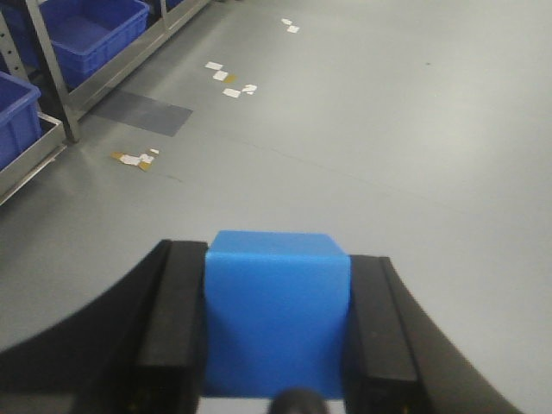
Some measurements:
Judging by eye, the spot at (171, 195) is 1.35 meters from the camera.
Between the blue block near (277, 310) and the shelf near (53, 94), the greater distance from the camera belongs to the shelf.
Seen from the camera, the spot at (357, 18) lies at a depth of 2.23 meters.
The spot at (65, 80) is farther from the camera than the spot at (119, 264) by 0.30 meters.
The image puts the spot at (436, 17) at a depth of 2.27 meters.
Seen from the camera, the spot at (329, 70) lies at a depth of 1.88 meters.
